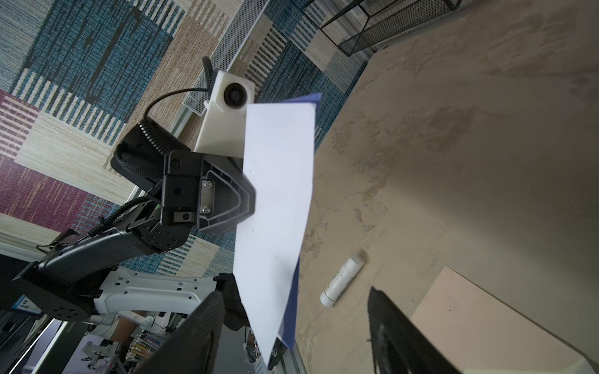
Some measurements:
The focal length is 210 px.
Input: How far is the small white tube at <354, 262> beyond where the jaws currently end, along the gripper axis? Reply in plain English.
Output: Counting only the direction the gripper points, the small white tube at <354, 262> is ahead of the jaw tips by 19.4 cm.
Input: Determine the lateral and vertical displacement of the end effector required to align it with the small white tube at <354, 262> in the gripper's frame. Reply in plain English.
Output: To line the gripper up with the small white tube at <354, 262> in its own frame, it should move 9.9 cm to the right and 17.8 cm down.
